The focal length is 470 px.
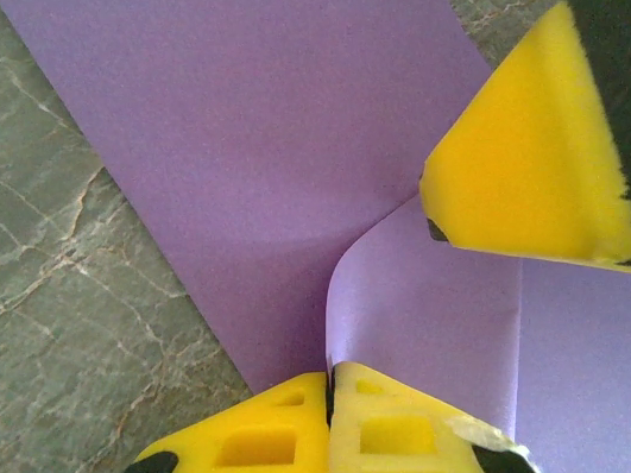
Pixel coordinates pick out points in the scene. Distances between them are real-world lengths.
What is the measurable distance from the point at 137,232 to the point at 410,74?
7.4 centimetres

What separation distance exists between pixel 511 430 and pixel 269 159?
81mm

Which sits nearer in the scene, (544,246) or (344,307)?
(544,246)

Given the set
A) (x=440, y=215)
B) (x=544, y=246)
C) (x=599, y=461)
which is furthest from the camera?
(x=599, y=461)

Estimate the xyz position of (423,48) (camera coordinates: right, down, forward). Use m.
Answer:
(0.028, -0.048, 0.117)

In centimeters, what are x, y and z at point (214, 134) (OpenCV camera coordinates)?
(-2.2, -2.2, 10.1)

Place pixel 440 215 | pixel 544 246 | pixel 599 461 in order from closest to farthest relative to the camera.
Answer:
1. pixel 544 246
2. pixel 440 215
3. pixel 599 461

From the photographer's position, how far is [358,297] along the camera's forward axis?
0.330 ft

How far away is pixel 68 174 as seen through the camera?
0.306 feet

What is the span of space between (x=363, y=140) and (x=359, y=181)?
0.010 meters

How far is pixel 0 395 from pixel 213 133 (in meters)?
0.062

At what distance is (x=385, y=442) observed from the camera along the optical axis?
2.89 inches

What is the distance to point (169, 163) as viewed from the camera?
0.098 m

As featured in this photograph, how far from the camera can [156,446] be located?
0.067 metres

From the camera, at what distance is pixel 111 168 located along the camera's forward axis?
0.312 feet

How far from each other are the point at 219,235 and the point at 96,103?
3.7 centimetres

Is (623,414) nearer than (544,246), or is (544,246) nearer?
(544,246)

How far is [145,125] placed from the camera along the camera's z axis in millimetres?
98

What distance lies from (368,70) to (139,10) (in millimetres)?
54

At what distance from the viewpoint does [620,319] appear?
11.7 cm

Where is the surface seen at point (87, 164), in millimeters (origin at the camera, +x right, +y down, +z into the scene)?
(-46, -14, 94)

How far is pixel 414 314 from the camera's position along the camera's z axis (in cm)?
10.3
